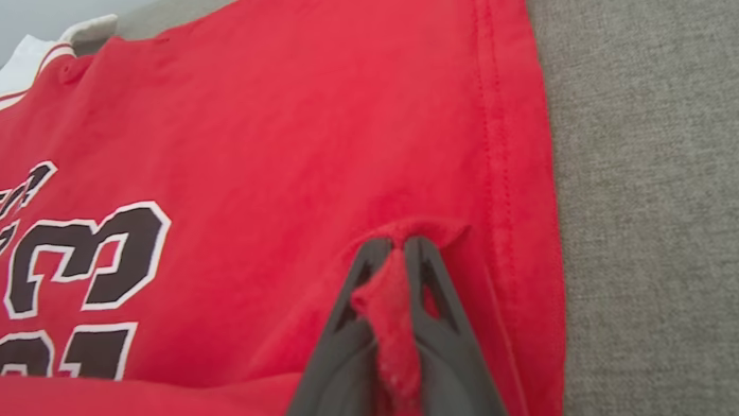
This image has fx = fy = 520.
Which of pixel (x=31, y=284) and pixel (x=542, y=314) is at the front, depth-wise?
pixel (x=542, y=314)
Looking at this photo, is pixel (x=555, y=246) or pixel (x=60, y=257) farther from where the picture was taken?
pixel (x=60, y=257)
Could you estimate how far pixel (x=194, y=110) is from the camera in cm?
roughly 20.8 cm
